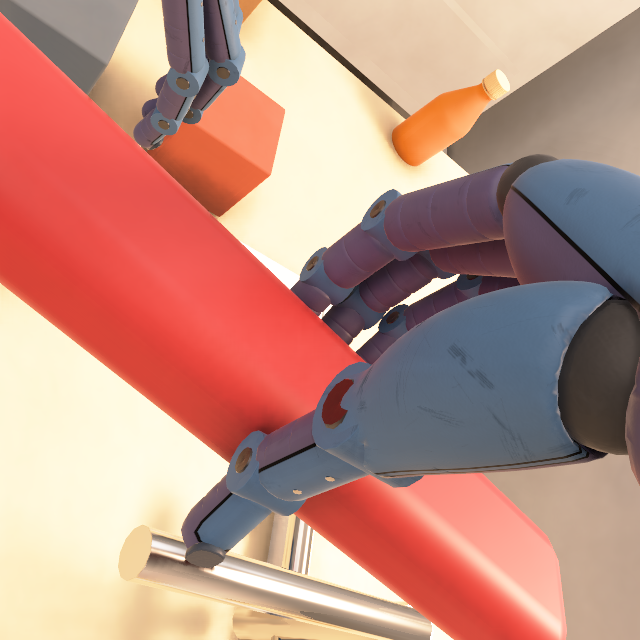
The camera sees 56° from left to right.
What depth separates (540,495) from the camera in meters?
1.672

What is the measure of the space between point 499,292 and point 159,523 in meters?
0.434

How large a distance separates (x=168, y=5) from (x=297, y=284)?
13.6 cm

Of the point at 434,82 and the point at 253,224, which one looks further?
the point at 434,82

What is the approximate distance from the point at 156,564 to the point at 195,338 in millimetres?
112

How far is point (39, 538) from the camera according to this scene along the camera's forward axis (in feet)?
1.349

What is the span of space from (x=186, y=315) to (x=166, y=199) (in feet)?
0.115

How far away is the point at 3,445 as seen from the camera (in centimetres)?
41.5

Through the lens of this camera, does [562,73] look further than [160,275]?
Yes

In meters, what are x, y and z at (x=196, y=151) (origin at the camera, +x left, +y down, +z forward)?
(0.110, -0.150, 0.535)

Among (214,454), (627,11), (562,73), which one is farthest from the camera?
(562,73)

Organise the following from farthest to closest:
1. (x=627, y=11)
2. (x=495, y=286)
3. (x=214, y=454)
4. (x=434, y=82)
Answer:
(x=434, y=82) → (x=627, y=11) → (x=214, y=454) → (x=495, y=286)

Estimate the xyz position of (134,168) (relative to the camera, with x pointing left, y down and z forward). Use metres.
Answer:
(0.049, -0.040, 0.159)

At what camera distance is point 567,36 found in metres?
1.885

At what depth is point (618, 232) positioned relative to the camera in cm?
9.2

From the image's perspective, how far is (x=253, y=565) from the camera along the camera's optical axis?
25.4cm

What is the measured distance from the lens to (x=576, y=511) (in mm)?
1575

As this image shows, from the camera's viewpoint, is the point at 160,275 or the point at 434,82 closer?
the point at 160,275

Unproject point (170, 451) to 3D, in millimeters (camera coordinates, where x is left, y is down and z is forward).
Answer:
(123, 108, 495)

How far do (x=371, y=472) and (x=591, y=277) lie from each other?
0.058 m

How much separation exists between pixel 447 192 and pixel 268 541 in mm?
447

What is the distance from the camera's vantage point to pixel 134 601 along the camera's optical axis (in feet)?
1.438

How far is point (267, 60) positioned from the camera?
0.748 m
